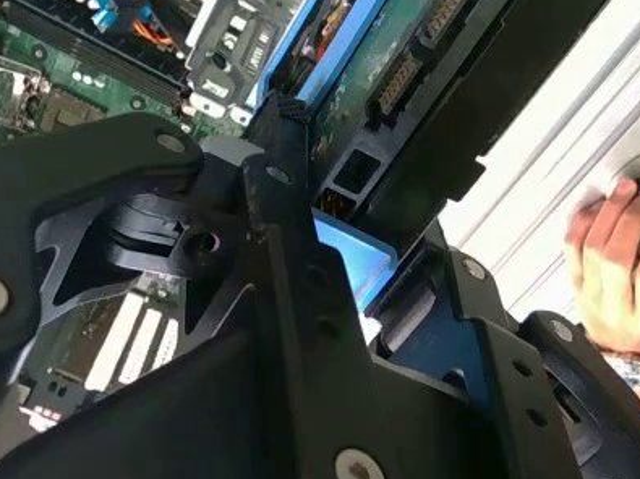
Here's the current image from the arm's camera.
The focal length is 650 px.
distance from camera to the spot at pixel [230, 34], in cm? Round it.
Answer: It's roughly 30 centimeters from the lens.
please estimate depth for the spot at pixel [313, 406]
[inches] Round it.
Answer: It's about 3 inches away.
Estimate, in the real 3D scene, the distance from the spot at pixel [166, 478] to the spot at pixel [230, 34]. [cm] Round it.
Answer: About 27 centimeters, straight-line.
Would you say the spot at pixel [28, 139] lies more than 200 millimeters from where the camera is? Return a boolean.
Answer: false
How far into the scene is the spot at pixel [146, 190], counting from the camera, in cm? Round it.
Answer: It's about 10 centimeters away.
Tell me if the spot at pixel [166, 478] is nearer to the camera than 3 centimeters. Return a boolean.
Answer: false
